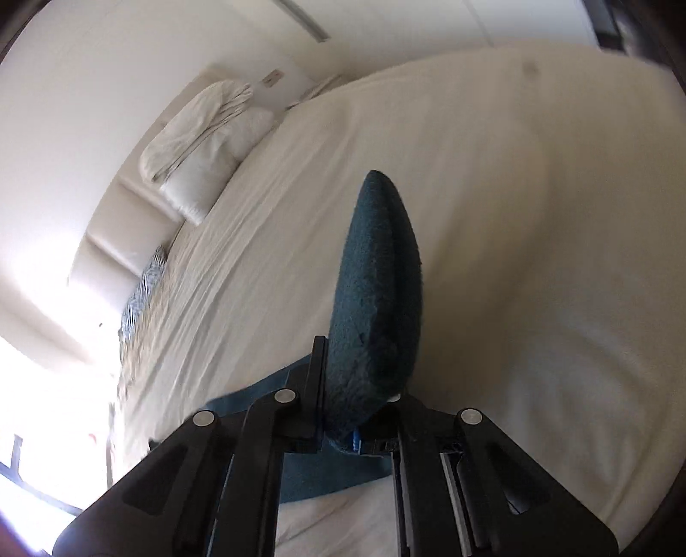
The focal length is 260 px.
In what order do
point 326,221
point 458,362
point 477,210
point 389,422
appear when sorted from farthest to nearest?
point 326,221 → point 477,210 → point 458,362 → point 389,422

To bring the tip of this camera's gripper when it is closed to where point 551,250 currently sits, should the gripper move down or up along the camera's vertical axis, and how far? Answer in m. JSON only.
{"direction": "up", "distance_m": 0.055}

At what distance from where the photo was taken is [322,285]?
11.34 inches

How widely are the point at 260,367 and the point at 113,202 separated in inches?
67.71

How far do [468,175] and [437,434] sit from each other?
0.236m

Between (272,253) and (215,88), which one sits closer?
(272,253)

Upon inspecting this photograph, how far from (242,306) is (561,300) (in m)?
0.395

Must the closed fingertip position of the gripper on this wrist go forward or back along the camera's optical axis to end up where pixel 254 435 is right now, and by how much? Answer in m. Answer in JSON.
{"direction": "back", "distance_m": 0.070}

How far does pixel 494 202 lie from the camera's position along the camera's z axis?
0.189 metres

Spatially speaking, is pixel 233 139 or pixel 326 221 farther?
pixel 233 139

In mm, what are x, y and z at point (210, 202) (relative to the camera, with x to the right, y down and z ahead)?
(-521, -312, 997)

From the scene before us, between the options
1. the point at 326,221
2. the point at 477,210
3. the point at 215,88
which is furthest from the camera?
the point at 215,88

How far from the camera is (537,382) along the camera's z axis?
0.115 meters

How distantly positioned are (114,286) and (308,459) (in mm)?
1888

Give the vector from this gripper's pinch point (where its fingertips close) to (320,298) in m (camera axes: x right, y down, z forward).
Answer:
(-0.017, -0.013, 0.151)

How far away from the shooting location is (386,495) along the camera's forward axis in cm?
13.3

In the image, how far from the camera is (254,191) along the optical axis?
652mm

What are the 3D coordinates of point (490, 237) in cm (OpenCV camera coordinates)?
(12.1, -3.0, 18.0)

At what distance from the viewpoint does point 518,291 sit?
0.486 feet

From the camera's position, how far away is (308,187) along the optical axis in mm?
436

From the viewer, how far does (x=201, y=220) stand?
1027mm

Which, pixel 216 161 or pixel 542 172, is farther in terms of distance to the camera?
pixel 216 161

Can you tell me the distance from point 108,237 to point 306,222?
1690 mm

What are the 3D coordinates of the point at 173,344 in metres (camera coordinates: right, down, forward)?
(-0.410, 0.174, 0.566)

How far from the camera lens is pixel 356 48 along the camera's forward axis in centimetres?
114.4

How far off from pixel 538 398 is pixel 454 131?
0.293m

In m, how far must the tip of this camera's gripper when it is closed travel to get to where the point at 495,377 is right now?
0.102
